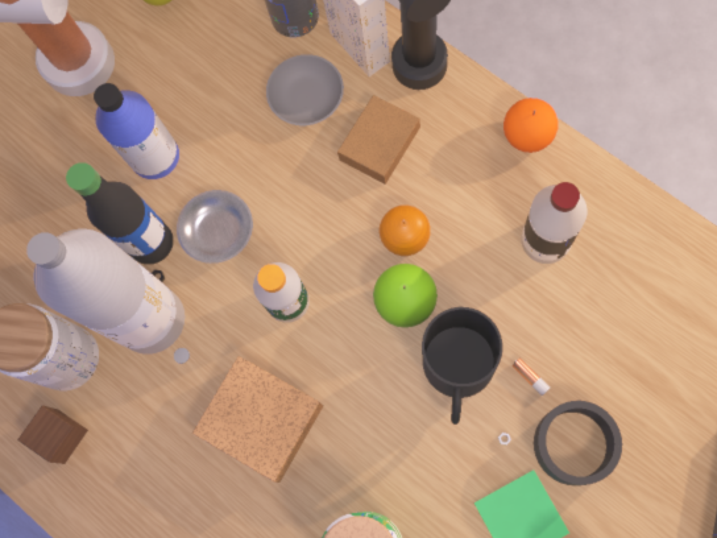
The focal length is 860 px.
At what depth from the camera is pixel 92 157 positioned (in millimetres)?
1151

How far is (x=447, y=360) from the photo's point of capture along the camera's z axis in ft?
3.404

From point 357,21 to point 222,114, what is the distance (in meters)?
0.237

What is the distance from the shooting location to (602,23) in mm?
1927

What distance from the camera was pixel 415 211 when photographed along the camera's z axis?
1041 millimetres

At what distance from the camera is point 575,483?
0.946m

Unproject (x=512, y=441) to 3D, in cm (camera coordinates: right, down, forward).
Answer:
(18.2, 20.3, 101.0)

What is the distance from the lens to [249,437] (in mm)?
994

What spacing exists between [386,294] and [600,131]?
1.043 m

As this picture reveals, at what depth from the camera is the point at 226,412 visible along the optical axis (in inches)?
39.54

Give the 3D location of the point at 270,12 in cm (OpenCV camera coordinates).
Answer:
(-11.5, -33.6, 113.0)

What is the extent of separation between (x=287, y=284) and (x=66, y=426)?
1.016ft

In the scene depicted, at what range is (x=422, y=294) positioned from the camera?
998 millimetres

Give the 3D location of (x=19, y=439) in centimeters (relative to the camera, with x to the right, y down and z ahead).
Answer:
(-39.4, 19.9, 101.0)

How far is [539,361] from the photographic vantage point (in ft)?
3.387

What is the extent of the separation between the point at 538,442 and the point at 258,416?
1.054 ft
